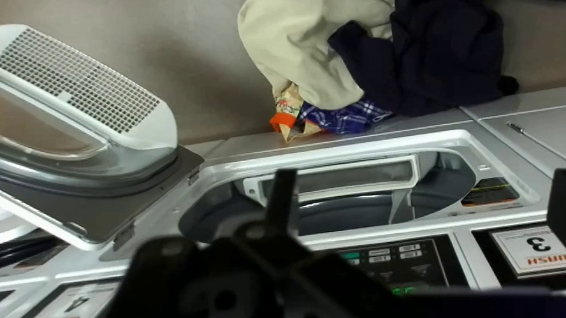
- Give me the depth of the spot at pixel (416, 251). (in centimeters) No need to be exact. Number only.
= 53
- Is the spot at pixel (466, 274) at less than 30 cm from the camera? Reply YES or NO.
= NO
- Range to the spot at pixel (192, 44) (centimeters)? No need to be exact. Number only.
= 143
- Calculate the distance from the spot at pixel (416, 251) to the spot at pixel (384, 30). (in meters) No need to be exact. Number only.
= 0.82
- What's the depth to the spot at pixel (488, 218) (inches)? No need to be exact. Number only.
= 22
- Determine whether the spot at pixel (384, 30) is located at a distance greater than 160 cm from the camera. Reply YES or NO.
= NO
